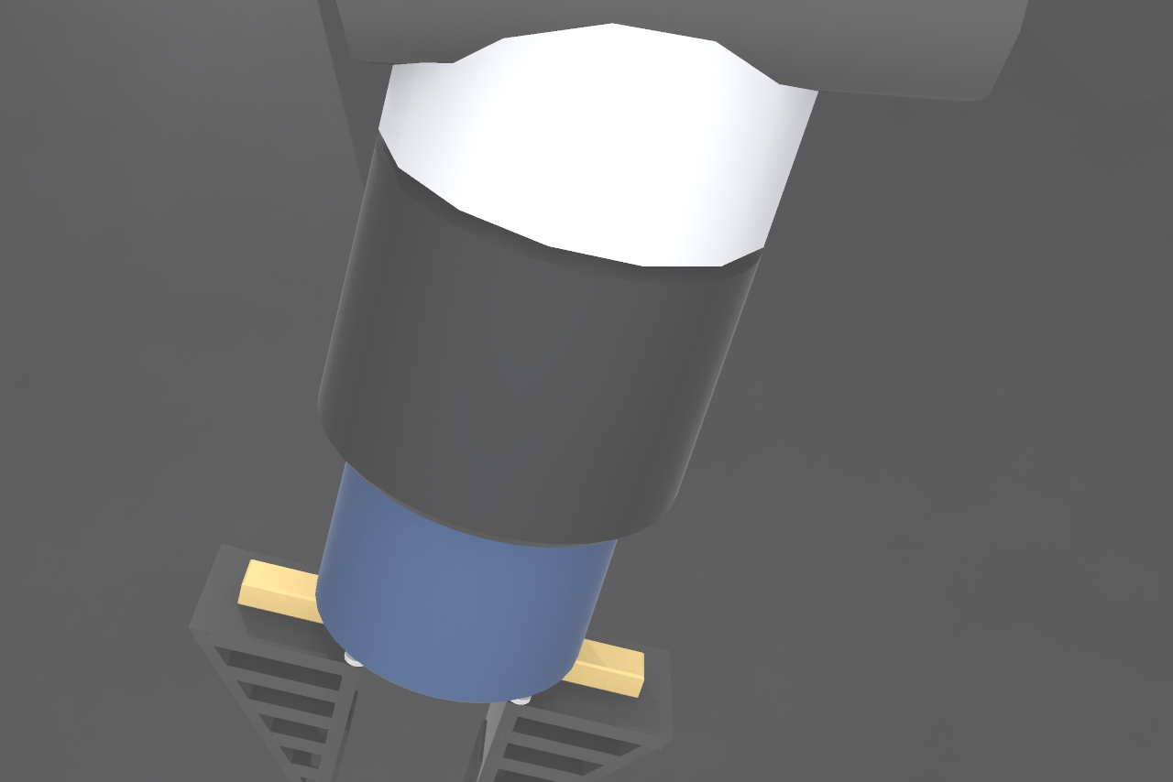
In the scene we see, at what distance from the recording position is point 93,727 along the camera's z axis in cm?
62.4

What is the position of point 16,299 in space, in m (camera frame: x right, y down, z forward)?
(-0.243, -0.039, 0.717)

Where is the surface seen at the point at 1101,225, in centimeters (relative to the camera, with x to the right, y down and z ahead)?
(22.8, -7.3, 74.6)

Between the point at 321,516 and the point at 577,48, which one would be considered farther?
the point at 321,516

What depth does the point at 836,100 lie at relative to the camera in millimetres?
779

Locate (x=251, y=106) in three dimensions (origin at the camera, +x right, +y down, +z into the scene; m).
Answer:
(-0.154, -0.130, 0.772)

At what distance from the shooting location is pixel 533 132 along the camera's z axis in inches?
10.72

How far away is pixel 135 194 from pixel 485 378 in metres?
0.50

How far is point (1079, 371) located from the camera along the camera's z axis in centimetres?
70.8

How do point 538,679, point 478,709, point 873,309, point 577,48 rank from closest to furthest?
point 577,48
point 538,679
point 478,709
point 873,309

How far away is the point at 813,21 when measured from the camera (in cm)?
25.6

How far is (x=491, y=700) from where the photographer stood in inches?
13.24

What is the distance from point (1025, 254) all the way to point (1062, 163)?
0.181ft

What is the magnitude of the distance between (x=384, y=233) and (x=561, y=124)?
4.4 cm

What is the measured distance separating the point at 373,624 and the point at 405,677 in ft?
0.04

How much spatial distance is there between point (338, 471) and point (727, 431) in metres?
0.16

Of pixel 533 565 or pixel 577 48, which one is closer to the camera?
pixel 577 48

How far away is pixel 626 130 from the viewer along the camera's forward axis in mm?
270

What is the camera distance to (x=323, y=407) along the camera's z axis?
32.2cm

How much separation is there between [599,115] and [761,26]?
0.096 feet

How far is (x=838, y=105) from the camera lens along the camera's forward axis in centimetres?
77.7

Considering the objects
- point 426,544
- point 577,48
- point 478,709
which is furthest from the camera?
point 478,709

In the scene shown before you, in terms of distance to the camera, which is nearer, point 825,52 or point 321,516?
point 825,52
